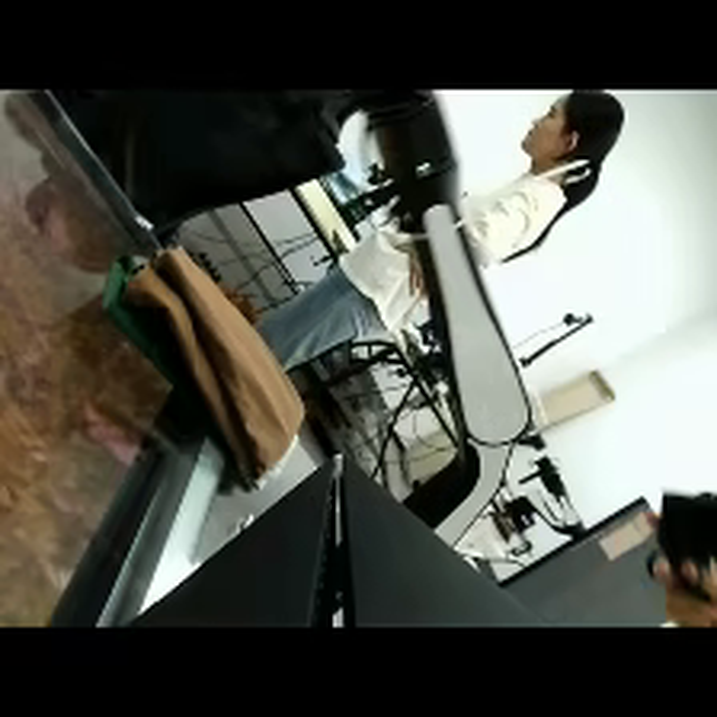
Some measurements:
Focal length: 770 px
Say the depth of the surface at (680, 430). -> Around 5.16 meters
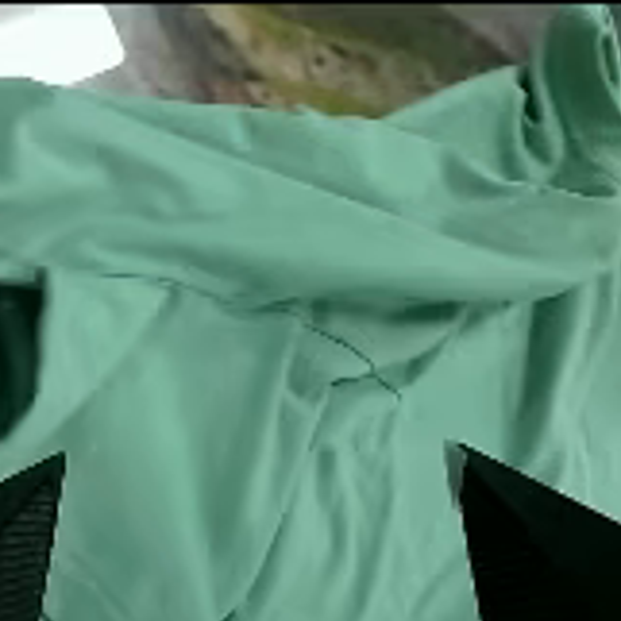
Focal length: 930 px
Say the depth of the surface at (298, 426). -> Around 0.42 meters
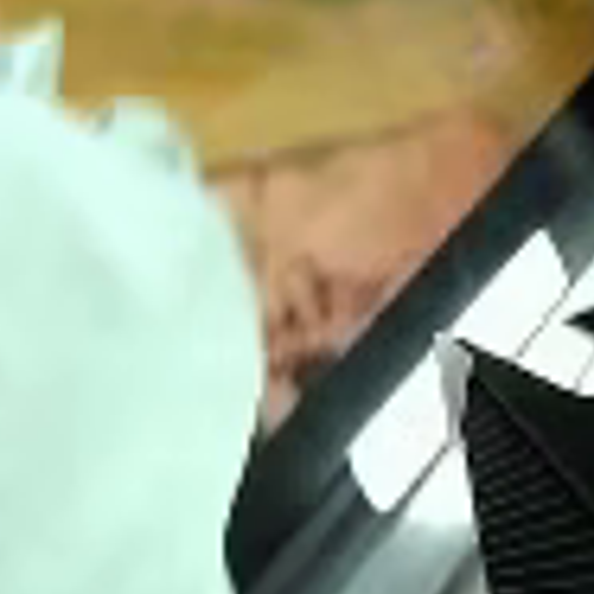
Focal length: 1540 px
Say the depth of the surface at (124, 175). -> Around 0.58 meters
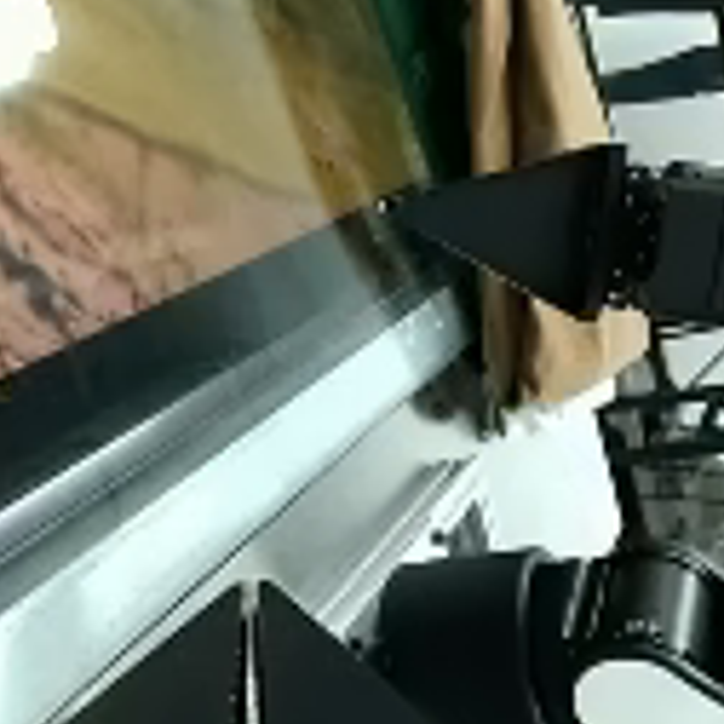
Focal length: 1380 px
Say the depth of the surface at (359, 531). -> Around 0.69 meters
